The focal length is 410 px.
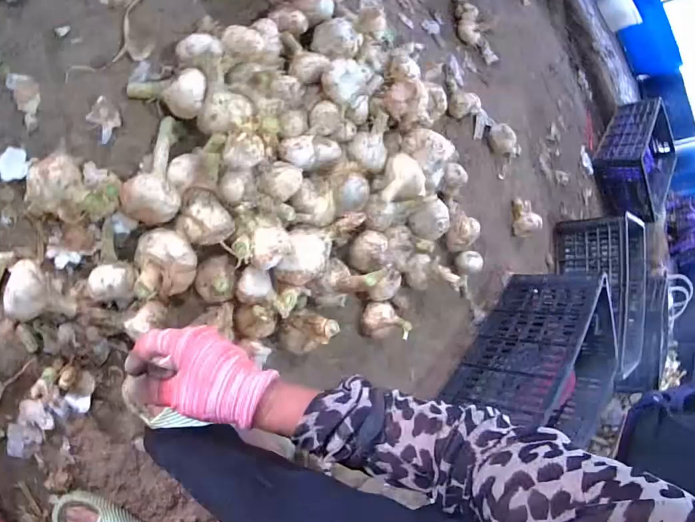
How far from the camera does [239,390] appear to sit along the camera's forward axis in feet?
0.91

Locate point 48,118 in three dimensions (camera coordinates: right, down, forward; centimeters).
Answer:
(-32.9, -14.9, 34.1)

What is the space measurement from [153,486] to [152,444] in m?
0.20

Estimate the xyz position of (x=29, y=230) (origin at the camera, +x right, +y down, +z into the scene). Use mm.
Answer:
(-338, -22, 340)

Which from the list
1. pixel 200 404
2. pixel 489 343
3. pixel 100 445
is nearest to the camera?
pixel 200 404

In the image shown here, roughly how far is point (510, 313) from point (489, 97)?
49.6cm

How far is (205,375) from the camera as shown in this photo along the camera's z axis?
0.27 metres

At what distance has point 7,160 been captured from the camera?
1.025ft

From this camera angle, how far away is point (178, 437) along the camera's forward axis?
29.6 centimetres

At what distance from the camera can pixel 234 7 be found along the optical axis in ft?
1.60

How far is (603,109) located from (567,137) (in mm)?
680

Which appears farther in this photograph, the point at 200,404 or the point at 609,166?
the point at 609,166

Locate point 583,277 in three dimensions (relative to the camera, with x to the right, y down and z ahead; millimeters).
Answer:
(511, 51, 779)

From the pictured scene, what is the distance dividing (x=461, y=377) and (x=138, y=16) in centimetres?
78.3

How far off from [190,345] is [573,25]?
199.2cm

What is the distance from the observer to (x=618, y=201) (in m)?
1.43

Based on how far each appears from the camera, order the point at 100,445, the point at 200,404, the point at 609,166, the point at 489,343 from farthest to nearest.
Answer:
the point at 609,166
the point at 489,343
the point at 100,445
the point at 200,404

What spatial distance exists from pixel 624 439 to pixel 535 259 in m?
0.89

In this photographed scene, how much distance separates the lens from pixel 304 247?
0.45 metres

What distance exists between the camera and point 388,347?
662 mm

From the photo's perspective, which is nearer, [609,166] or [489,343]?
[489,343]

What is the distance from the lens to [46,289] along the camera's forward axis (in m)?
0.33
